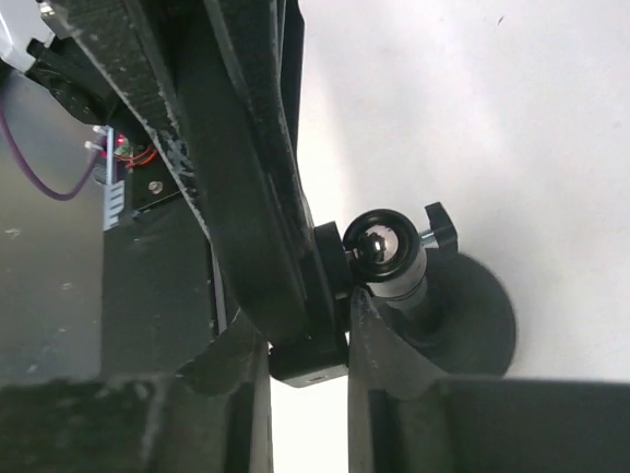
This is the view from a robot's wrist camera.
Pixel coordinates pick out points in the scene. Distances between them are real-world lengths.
Going straight from the spot at pixel (71, 310) to the spot at pixel (210, 293) covers 17 centimetres.
Looking through the camera, the spot at pixel (592, 376) is about 25 centimetres away.
Of the spot at pixel (468, 361) and the spot at pixel (210, 293), nearest the camera position is the spot at pixel (468, 361).
Of the spot at pixel (55, 66) and the spot at pixel (71, 310), the camera is farther from the spot at pixel (71, 310).
The scene depth at the spot at pixel (347, 32) is 43 centimetres.
In camera coordinates, the spot at pixel (339, 249) has a depth of 13 centimetres.
